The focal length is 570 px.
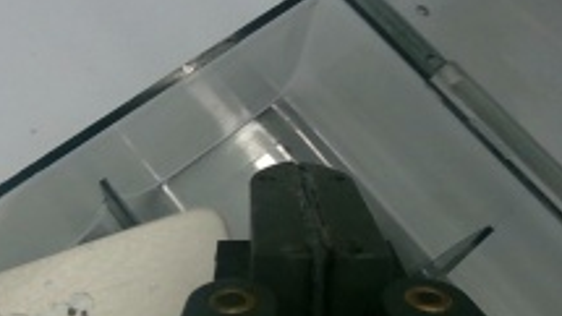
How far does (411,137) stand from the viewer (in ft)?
0.444

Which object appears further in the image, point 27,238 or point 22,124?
point 22,124

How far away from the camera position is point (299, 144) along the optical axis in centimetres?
15.2

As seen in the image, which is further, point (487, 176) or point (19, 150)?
point (19, 150)

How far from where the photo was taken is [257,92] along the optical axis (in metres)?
0.141

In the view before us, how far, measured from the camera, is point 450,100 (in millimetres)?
115

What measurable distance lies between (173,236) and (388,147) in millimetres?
74

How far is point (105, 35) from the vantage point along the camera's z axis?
0.158m

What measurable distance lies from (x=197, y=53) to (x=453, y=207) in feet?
0.264

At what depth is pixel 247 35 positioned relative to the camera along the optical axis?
0.111 m

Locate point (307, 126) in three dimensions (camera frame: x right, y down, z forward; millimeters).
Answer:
(7, -8, 154)

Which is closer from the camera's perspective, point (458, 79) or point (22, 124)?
point (458, 79)

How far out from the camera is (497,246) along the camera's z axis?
0.144 metres

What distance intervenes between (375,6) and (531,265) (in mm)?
73

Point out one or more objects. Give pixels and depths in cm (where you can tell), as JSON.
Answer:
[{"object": "clear box", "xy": [90, 158]}, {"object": "open box", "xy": [534, 35], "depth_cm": 17.8}]

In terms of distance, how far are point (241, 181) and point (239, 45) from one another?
0.147ft

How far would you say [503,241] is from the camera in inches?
5.51

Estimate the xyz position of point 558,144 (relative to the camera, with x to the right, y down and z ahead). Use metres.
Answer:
(0.077, -0.004, 0.164)
